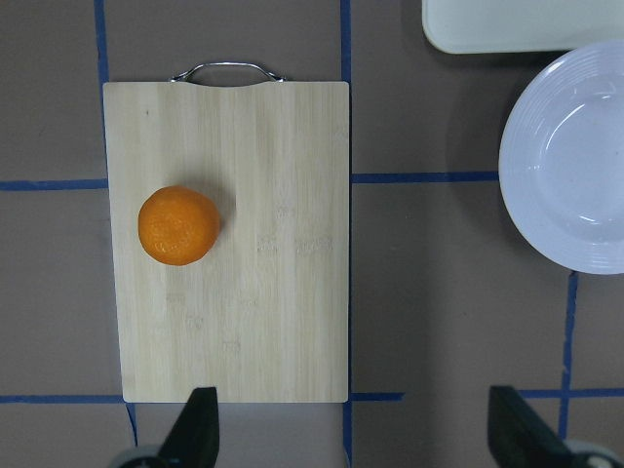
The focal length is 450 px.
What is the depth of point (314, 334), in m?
0.478
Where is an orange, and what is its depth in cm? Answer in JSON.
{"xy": [178, 218], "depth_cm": 39.3}
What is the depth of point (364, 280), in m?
0.480
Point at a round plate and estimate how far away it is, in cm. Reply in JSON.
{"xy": [562, 145], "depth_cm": 45.5}
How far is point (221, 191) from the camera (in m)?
0.453
